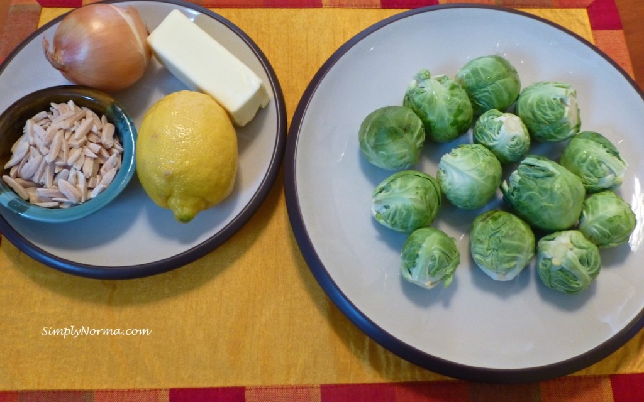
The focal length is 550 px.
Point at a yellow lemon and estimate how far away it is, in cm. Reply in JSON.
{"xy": [187, 154], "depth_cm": 36.8}
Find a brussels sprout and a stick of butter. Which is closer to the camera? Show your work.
Brussels sprout: pixel (544, 193), depth ≈ 37.6 cm
Stick of butter: pixel (208, 66), depth ≈ 41.4 cm
Compare the depths: 37.6 < 41.4
Closer to the camera: brussels sprout
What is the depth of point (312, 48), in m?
0.483
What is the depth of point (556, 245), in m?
0.374
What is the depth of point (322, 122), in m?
0.427
